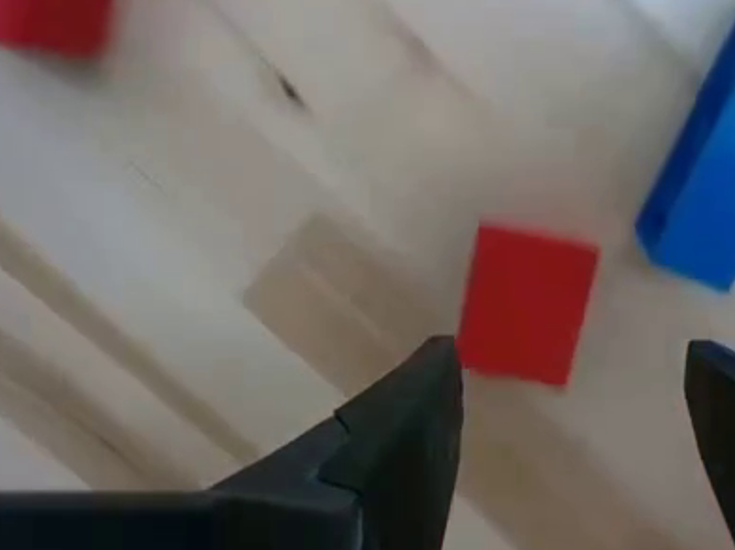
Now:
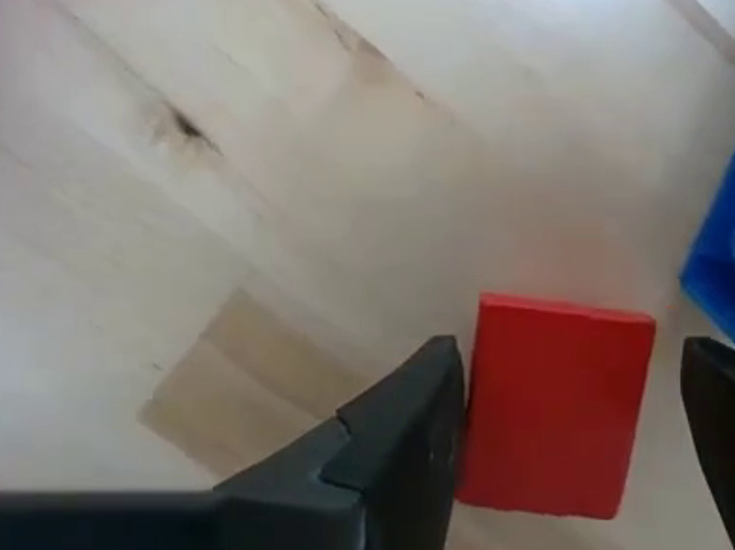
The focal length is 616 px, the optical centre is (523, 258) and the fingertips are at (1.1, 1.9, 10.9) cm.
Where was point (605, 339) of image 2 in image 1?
[565, 255]
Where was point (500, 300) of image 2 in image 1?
[496, 224]
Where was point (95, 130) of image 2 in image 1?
[226, 89]
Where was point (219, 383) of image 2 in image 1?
[298, 278]
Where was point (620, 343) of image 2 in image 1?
[575, 258]
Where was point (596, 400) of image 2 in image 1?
[556, 302]
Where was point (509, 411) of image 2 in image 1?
[498, 301]
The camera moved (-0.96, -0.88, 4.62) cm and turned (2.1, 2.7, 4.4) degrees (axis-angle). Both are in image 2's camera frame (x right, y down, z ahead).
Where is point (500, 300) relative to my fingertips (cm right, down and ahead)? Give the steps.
Same point in image 1: (496, 224)
Lens distortion: small
With the camera's turn undone = (496, 224) rotated by (-2.1, -2.7, -4.4) degrees = (465, 250)
Shift in y = 250 - 300 = -50 px
Pixels from centre = 250 - 258 = -8 px
Depth = (focal length * move down - pixels from centre * move ahead) / shift = (616 * (-0.88) - (-8) * 4.62) / (-50) = (-542.08 - (-36.96)) / (-50) = -505.12 / (-50) = 10.1 cm
Right of the camera = (x - centre x) * depth / focal length = (500 - 523) * 10.1 / 616 = -0.4 cm
Down from the camera = (y - centre y) * depth / focal length = (300 - 258) * 10.1 / 616 = 0.7 cm
From the fingertips = (right, down, depth) - fingertips = (-0.4, 0.7, 10.1) - (1.1, 1.9, 10.9) = (-1.5, -1.2, -0.8) cm
Would closing now pinch that exact spot? maybe
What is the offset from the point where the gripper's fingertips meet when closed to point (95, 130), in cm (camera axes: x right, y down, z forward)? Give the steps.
Same point in image 1: (226, 89)
Lens distortion: small
With the camera's turn undone = (226, 89) rotated by (-2.1, -2.7, -4.4) degrees = (181, 134)
Shift in x = 181 - 95 = 86 px
Pixels from centre = 181 - 523 = -342 px
Depth = (focal length * move right - pixels from centre * move ahead) / shift = (616 * (-0.96) - (-342) * 4.62) / 86 = (-591.36 - (-1580.04)) / 86 = 988.68 / 86 = 11.5 cm
Right of the camera = (x - centre x) * depth / focal length = (95 - 523) * 11.5 / 616 = -8.0 cm
Down from the camera = (y - centre y) * depth / focal length = (130 - 258) * 11.5 / 616 = -2.4 cm
From the fingertips = (right, down, depth) - fingertips = (-8.0, -2.4, 11.5) - (1.1, 1.9, 10.9) = (-9.1, -4.3, 0.6) cm
Would closing now pinch that exact spot? no
